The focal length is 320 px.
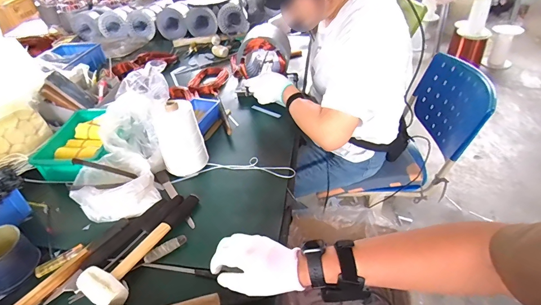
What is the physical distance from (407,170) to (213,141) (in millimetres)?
696

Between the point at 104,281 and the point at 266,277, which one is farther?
the point at 104,281

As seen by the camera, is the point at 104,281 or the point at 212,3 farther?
the point at 212,3

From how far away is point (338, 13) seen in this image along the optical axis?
34.78 inches

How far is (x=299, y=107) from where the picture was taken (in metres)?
0.827

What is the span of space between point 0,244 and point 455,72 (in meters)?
1.449

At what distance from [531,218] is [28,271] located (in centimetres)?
206.2

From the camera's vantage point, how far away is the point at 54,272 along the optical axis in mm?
557

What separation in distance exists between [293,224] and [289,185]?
14.95 inches

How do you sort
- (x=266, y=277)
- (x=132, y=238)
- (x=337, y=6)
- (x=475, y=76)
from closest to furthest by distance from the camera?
1. (x=266, y=277)
2. (x=132, y=238)
3. (x=337, y=6)
4. (x=475, y=76)

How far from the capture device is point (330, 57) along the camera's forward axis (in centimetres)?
98.3

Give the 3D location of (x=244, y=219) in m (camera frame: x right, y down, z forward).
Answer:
(-0.053, 0.134, 0.645)

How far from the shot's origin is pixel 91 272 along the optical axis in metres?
0.526

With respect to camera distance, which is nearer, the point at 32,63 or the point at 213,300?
the point at 213,300

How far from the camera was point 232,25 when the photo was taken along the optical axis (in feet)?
5.356

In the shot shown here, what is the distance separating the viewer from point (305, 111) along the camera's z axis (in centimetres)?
81.4

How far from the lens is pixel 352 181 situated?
1121 mm

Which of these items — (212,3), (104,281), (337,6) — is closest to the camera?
(104,281)

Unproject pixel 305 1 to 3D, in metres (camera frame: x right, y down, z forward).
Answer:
(0.082, -0.360, 0.781)

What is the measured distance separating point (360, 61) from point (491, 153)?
1623mm

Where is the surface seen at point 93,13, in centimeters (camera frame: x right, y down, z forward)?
(-97.1, -75.9, 172.7)

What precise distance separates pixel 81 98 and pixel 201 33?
88.4 cm

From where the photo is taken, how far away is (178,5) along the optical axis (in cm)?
168.4
